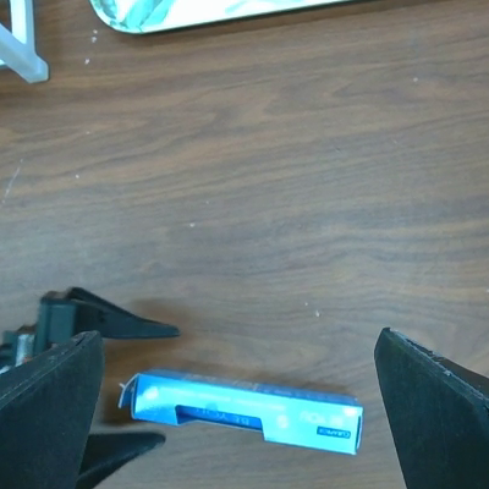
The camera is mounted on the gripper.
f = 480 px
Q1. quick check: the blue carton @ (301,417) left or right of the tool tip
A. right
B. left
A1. A

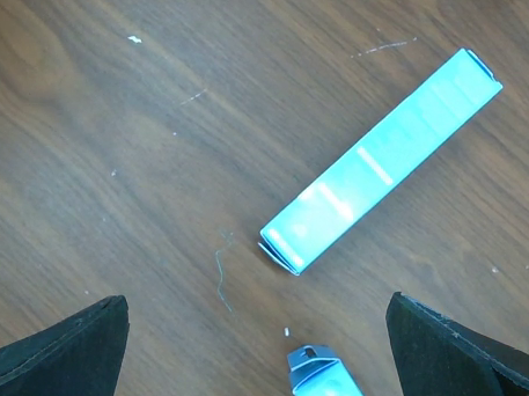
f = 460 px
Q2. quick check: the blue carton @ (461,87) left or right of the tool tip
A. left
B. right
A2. B

